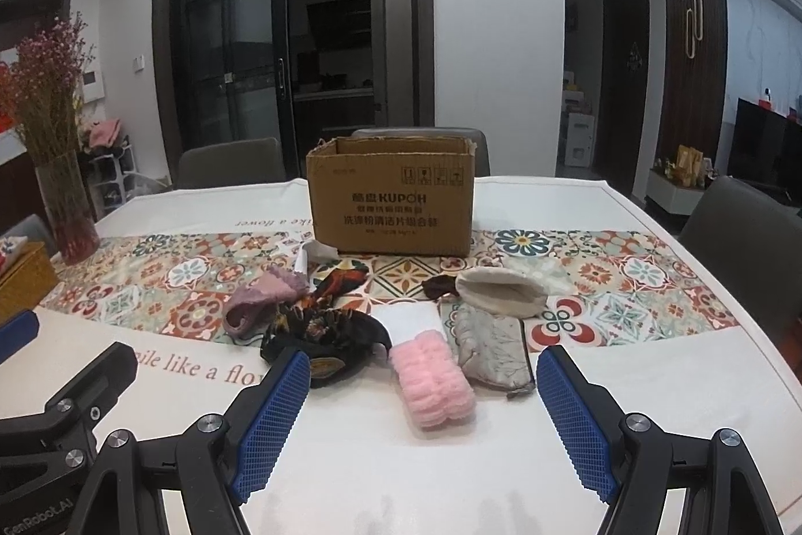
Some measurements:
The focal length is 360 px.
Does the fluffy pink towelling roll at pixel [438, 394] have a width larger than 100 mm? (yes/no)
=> no
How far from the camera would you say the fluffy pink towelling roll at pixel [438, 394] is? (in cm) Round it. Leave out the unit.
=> 27
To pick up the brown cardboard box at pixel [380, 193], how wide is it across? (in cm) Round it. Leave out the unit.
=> 23
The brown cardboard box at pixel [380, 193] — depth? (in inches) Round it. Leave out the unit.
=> 19
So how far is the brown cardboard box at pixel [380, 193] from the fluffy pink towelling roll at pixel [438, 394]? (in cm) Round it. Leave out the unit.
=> 30
